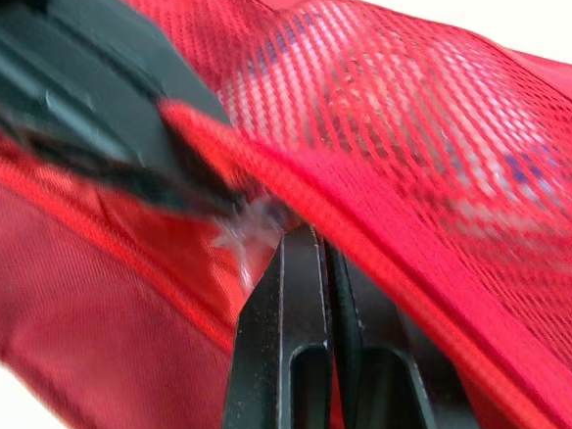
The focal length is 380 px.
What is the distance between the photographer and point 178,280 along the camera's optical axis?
0.09 m

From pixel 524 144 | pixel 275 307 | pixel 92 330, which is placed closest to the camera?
pixel 275 307

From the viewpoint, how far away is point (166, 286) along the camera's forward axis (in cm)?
9.2

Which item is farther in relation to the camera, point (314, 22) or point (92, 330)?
point (314, 22)

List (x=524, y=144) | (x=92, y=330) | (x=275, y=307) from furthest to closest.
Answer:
(x=524, y=144) > (x=92, y=330) > (x=275, y=307)

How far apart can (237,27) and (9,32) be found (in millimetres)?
75

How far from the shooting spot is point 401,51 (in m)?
0.12

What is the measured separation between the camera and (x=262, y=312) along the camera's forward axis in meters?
0.06

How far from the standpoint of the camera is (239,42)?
118 millimetres

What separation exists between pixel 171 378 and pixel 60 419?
0.03 m

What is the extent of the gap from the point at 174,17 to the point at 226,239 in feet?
0.26

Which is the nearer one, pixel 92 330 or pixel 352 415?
pixel 352 415

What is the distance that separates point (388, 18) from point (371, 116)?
4.6 cm

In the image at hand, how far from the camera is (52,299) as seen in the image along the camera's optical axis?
0.290 ft

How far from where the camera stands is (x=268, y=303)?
0.06m

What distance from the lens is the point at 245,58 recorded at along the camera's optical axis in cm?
11.4

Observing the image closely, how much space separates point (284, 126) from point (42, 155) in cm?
5.5

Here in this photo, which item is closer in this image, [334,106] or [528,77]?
[334,106]

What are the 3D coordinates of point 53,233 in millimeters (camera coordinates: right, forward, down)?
(-56, 91, 5)

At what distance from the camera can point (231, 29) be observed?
0.12 metres

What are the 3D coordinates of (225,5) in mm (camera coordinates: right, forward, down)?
(-20, 129, -71)

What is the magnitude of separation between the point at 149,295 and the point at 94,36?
5.7 cm

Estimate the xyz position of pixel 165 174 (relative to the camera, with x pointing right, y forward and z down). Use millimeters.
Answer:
(-20, 64, -7)
